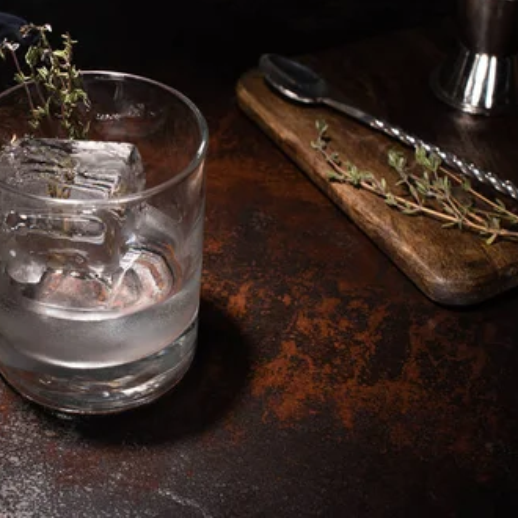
Estimate the distance from the camera to the clear glass tumbler. I need it in centimeters. Answer in a sentence.
That's 62.8 cm.

Could you tell me how far apart the glass base at pixel (96, 380) and the ice cube at pixel (63, 223) really are? I need it in centimeters. Tell me briefly.
Roughly 6.2 cm in a straight line.

How far away from the viewer does the glass base sit? I need it in centimeters. Tell me briefly.
Close to 64.1 cm.

Along whichever side is longest, how long is the glass base? I need it in centimeters. Tell me briefly.
Approximately 6.9 cm.

what depth is the glass rim at
I need it in centimeters. Tell me briefly.
59.5 cm or so.

From where the camera stands, is the spoon bowl or the ice cube at pixel (63, 223) closer? Answer in a sentence.
The ice cube is the nearer one.

how far the clear glass tumbler at pixel (93, 244) from the glass rim at pixel (110, 201)
I need it in centimeters. Tell me briefly.
Close to 3.6 cm.

